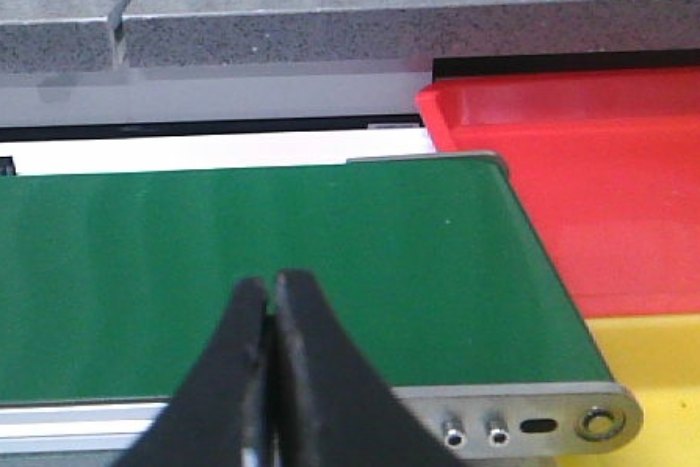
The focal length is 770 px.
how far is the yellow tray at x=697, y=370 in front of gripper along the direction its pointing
roughly 17.8 centimetres
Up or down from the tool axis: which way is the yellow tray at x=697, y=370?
down
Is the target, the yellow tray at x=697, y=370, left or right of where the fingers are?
right
